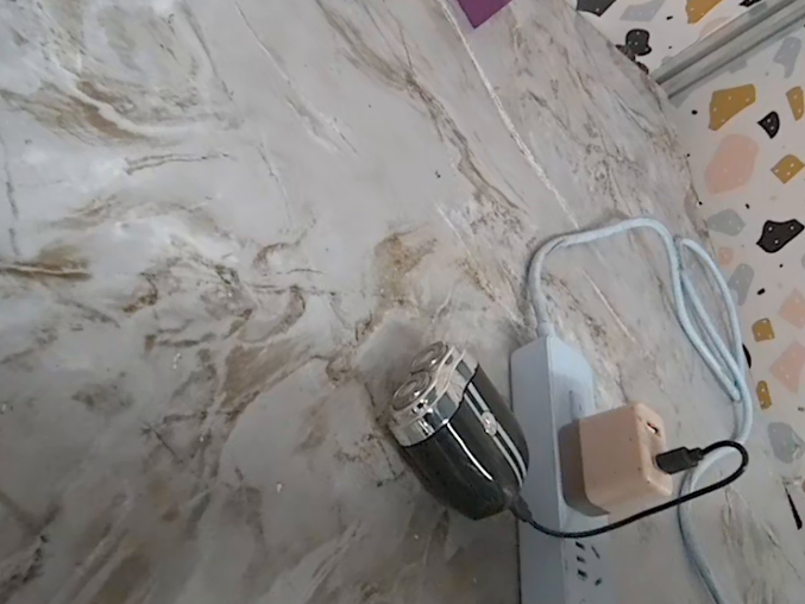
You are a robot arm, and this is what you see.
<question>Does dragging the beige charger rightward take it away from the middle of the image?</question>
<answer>yes</answer>
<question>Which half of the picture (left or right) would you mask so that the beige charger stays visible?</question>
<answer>left</answer>
